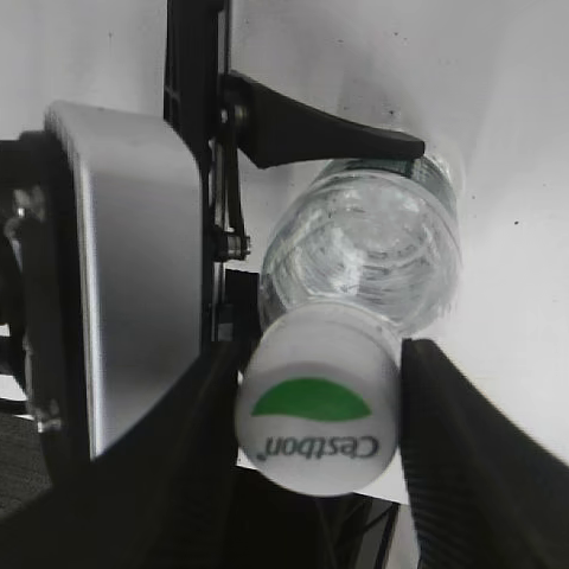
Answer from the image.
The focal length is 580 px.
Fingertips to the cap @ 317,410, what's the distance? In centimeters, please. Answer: 1.7 cm
